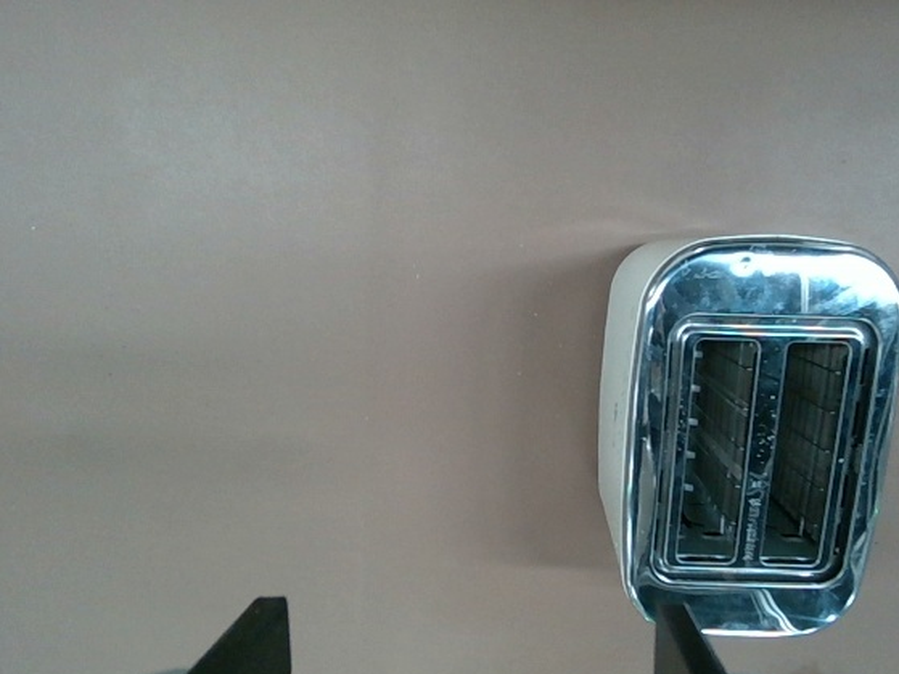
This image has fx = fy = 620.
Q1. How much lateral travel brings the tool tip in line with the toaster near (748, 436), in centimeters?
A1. Probably 14.8 cm to the right.

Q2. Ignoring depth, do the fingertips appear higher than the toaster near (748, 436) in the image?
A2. No.

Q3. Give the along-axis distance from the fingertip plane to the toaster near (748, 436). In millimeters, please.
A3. 203 mm ahead.

